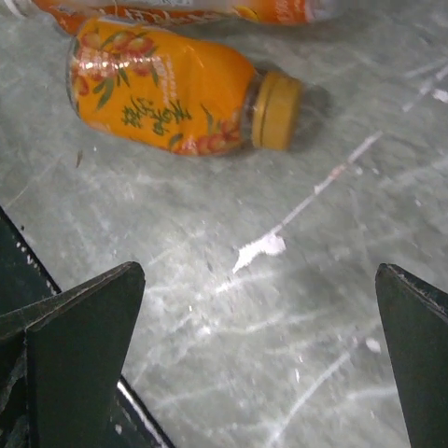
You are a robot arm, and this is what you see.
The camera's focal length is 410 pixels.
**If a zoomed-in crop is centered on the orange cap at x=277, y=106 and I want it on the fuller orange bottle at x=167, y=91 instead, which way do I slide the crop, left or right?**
left

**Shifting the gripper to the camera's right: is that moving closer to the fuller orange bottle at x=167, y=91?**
no

